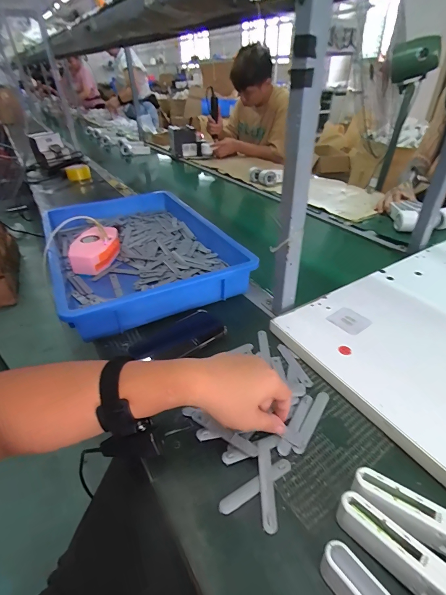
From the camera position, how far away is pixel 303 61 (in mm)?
368

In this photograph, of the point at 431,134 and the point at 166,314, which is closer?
the point at 166,314

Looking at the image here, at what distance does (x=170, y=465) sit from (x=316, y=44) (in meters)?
0.523

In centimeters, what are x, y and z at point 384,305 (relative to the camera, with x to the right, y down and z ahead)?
(32.9, 1.6, 63.5)

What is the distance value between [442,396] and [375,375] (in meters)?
0.121

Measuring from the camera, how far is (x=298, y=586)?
0.288 metres

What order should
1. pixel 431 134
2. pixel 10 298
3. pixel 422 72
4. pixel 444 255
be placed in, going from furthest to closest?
pixel 10 298, pixel 422 72, pixel 431 134, pixel 444 255

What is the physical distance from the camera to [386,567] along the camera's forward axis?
287 mm

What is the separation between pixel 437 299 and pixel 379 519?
0.476 m

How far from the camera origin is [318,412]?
426 millimetres

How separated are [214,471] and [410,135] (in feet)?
8.411

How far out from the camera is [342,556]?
275 millimetres

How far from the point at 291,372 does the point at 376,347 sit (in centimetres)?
27.4

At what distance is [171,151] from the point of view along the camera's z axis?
1.747m

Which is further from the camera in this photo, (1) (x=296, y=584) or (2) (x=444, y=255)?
(2) (x=444, y=255)

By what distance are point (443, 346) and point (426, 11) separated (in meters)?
1.637

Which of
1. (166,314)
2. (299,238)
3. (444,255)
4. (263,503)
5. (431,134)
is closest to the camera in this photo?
(263,503)

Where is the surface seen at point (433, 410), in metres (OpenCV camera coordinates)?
(0.418, 0.224, 0.620)

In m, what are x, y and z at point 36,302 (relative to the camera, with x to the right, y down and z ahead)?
(-1.115, 0.029, 1.871)

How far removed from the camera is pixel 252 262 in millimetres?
611

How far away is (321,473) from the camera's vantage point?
36.9cm

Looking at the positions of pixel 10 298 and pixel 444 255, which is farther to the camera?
pixel 10 298

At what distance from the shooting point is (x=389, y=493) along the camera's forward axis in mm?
315
